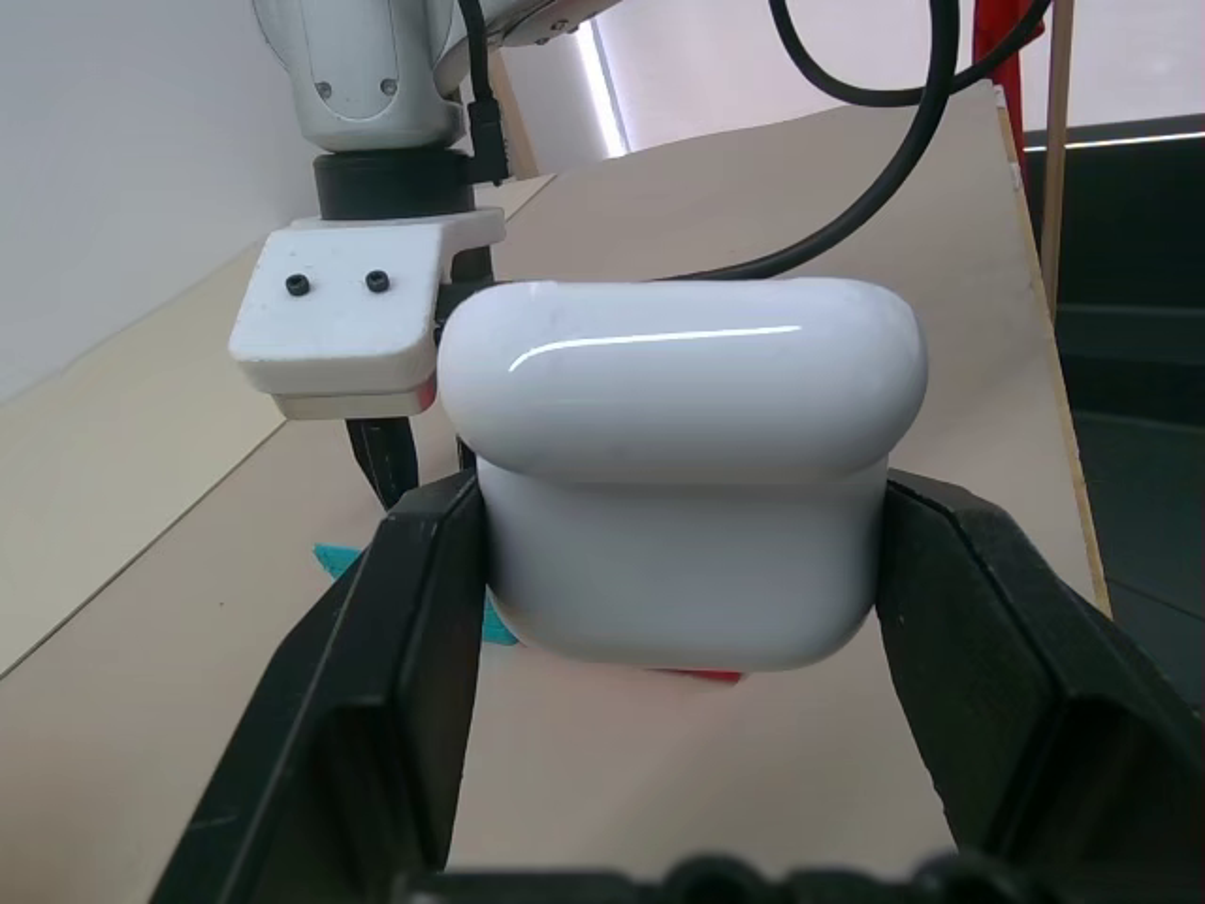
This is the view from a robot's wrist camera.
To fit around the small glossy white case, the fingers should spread 1.9 inches.
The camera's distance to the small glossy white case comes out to 2.9 inches.
